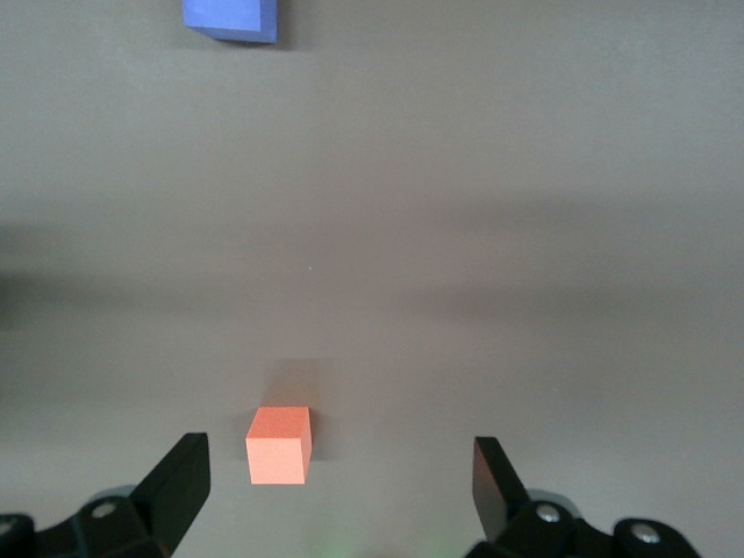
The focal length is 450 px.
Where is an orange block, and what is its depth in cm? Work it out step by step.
Position in the image: (279, 444)
Opposite edges: (279, 406), (279, 484)
Size in the image = 484 − 406 = 78 px
True size ≈ 8.5 cm
Depth = focal length × true size ÷ size in the image = 450 × 8.5 ÷ 78 = 49.0 cm
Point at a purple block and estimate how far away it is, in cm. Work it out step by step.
Position in the image: (233, 20)
Opposite edges: (184, 22), (277, 22)
Size in the image = 277 − 184 = 93 px
True size ≈ 7.5 cm
Depth = focal length × true size ÷ size in the image = 450 × 7.5 ÷ 93 = 36.3 cm
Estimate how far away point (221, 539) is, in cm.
60.7
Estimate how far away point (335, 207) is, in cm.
45.3
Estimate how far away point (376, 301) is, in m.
0.488
